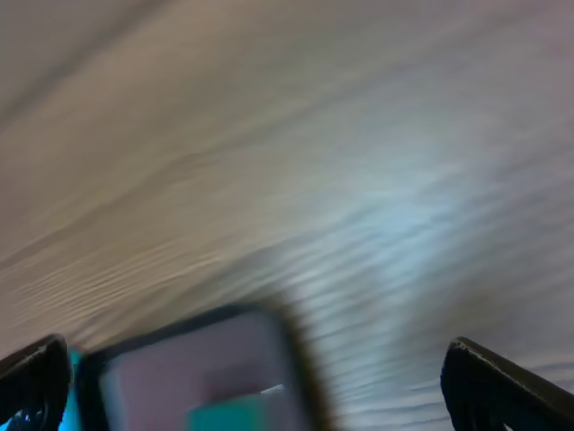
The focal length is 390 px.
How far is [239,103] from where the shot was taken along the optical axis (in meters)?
0.314

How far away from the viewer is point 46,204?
372 millimetres

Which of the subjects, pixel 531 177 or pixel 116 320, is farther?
pixel 116 320

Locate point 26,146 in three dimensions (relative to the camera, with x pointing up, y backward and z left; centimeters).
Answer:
(7.4, -39.0, 27.8)

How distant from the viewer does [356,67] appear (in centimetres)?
28.7

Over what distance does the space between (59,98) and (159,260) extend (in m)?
0.212

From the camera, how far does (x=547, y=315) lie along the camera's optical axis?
0.236 m

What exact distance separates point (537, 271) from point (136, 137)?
320 mm

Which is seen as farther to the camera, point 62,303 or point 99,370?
point 62,303

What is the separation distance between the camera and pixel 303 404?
270 mm

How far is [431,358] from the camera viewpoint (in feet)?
0.826

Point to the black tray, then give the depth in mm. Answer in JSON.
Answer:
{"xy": [200, 371], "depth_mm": 295}

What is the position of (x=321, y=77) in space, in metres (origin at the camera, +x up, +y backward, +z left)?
(0.104, -0.295, -0.025)

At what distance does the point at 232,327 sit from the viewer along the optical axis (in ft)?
0.954

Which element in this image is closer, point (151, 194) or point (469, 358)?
point (469, 358)

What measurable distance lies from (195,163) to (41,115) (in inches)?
8.03

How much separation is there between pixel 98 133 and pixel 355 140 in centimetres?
24.4

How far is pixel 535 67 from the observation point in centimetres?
25.2
